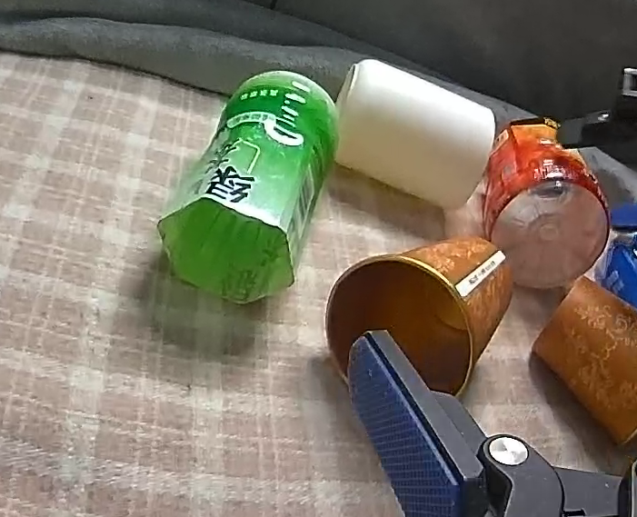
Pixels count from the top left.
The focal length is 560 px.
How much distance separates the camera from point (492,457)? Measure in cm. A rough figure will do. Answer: 8
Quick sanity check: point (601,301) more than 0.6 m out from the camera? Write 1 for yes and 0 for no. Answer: 0
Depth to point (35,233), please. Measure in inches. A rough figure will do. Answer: 9
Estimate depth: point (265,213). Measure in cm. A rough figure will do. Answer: 22
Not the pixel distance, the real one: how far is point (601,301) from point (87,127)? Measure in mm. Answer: 305
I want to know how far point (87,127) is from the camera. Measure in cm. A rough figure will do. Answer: 29
